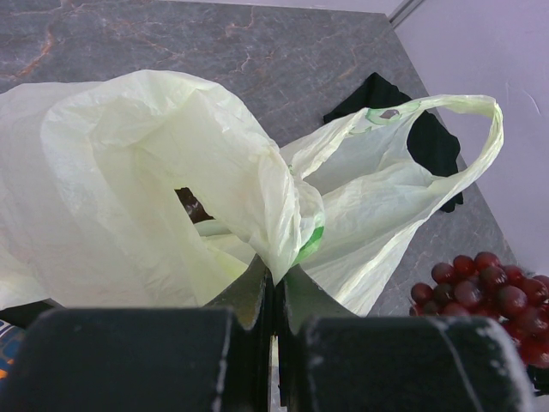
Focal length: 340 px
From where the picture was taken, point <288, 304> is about 8 cm away.
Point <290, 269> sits 11 cm from the camera.
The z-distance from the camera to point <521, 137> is 74 cm.
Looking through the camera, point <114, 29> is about 45 cm away.
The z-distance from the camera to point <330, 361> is 3 cm.
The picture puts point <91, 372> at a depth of 3 cm.
